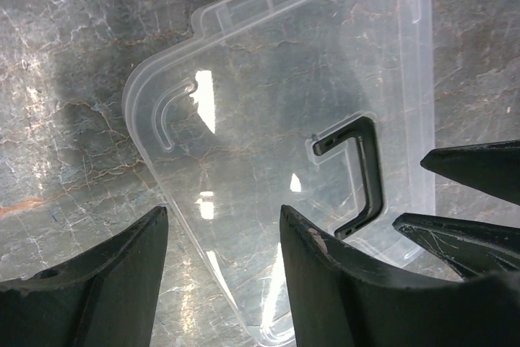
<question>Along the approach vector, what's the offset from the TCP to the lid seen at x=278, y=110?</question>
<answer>0.061 meters</answer>
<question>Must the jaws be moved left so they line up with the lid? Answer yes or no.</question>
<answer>no</answer>
